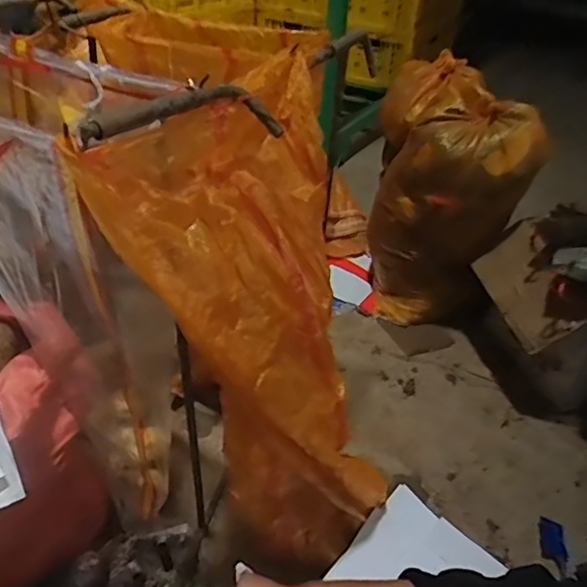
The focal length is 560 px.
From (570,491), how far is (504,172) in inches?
23.55

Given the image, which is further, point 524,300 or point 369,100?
point 369,100

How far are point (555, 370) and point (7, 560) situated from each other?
3.199 feet

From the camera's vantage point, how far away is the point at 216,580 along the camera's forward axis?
90.1 cm

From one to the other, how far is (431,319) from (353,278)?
249 millimetres

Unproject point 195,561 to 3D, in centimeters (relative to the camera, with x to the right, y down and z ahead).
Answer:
(-15.8, 43.5, 90.5)

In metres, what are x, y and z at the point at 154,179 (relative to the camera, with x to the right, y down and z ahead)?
(-0.128, -0.105, 0.513)

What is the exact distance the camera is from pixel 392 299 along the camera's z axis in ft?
4.337

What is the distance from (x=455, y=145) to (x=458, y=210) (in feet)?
0.434

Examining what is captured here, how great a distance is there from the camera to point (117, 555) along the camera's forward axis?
0.753m

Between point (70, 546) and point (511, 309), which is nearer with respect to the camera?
point (70, 546)

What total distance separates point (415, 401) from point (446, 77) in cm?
78.7

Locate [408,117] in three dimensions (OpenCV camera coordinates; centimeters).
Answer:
(28.6, -43.6, 138.6)

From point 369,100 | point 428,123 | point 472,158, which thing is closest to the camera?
point 472,158

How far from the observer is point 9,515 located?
2.118 ft

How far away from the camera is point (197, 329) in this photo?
561mm

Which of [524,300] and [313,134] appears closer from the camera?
[313,134]

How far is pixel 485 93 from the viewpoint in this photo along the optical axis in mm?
1075

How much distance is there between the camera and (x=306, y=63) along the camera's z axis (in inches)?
25.27

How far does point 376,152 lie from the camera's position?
6.264 feet

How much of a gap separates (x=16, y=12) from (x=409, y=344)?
1339 mm

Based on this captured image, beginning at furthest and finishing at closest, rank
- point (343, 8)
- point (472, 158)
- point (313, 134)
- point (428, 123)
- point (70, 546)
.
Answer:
point (343, 8)
point (428, 123)
point (472, 158)
point (70, 546)
point (313, 134)

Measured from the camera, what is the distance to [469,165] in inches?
41.26
